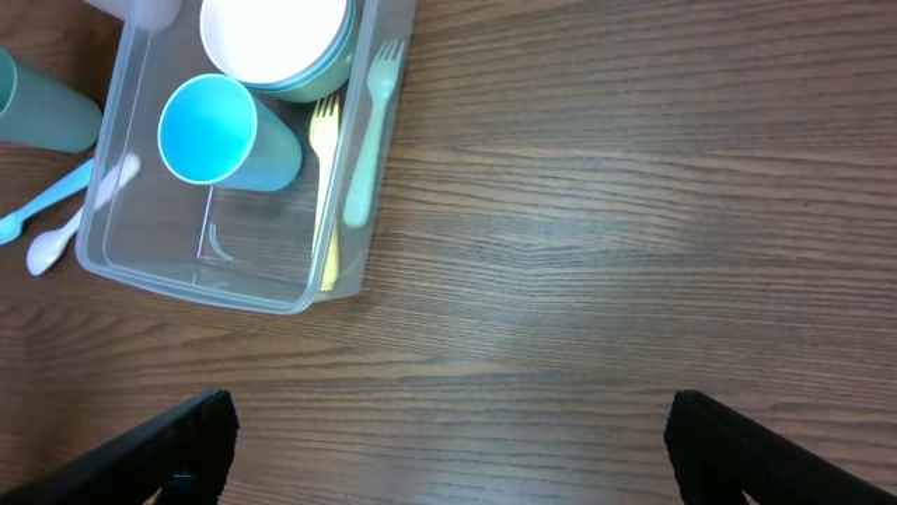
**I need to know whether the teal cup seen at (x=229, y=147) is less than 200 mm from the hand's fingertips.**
no

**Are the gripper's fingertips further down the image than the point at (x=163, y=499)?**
no

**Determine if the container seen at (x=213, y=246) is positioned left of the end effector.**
yes

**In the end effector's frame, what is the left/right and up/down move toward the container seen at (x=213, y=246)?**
left 205 mm / down 91 mm

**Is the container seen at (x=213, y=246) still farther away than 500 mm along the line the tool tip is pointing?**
no

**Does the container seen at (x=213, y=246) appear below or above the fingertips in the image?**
above

